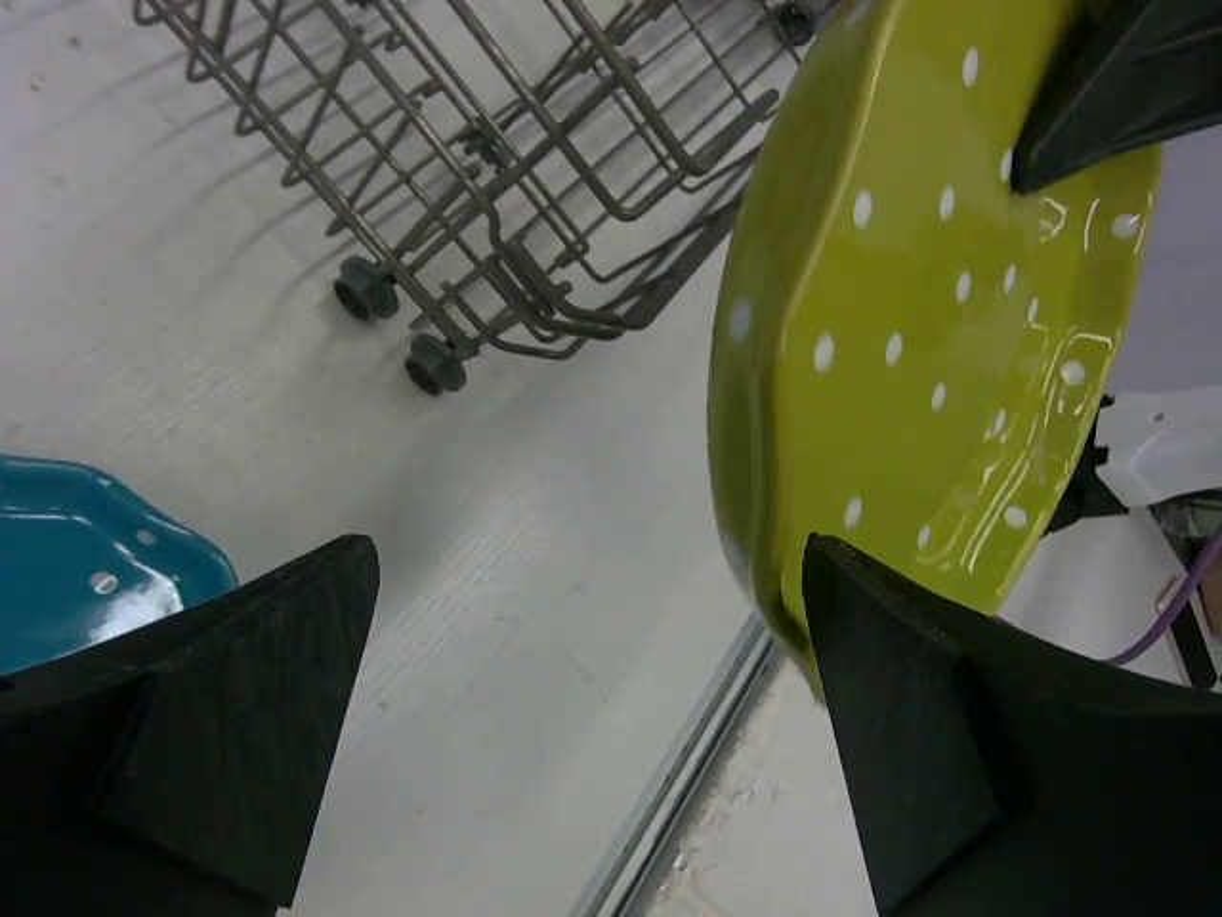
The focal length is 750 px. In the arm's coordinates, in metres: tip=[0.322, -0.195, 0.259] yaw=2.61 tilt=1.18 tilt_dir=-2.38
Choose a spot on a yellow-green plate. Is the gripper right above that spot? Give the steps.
Yellow-green plate: at (923, 319)
Spot straight below the gripper: (312, 599)
Gap right in the picture ≈ 0.084 m
Gap up in the picture ≈ 0.060 m
Picture right, in the arm's axes = (cos(yaw), sin(yaw)) = (cos(2.61), sin(2.61)) = (-0.862, 0.507)
Picture up, in the arm's axes = (-sin(yaw), cos(yaw)) = (-0.507, -0.862)
Move = gap right × picture right + gap up × picture up = 0.084 × (-0.862, 0.507) + 0.060 × (-0.507, -0.862) = (-0.103, -0.009) m
New position = tip + move = (0.322, -0.195) + (-0.103, -0.009) = (0.219, -0.204) m
Distance to move = √((-0.103)² + (-0.009)²) = 0.103 m
Lined up (within 0.02 m)? 0.103 ≥ 0.02, so no
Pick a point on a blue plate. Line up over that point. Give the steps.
Blue plate: at (96, 564)
Spot straight below the gripper: (312, 599)
Gap right in the picture ≈ -0.090 m
Gap up in the picture ≈ 0.012 m
Picture right, in the arm's axes = (cos(yaw), sin(yaw)) = (cos(2.61), sin(2.61)) = (-0.862, 0.507)
Picture up, in the arm's axes = (-sin(yaw), cos(yaw)) = (-0.507, -0.862)
Move = gap right × picture right + gap up × picture up = -0.090 × (-0.862, 0.507) + 0.012 × (-0.507, -0.862) = (0.071, -0.056) m
New position = tip + move = (0.322, -0.195) + (0.071, -0.056) = (0.393, -0.251) m
Distance to move = √(0.071² + (-0.056)²) = 0.090 m
Already lined up (within 0.02 m)? 0.090 ≥ 0.02, so no
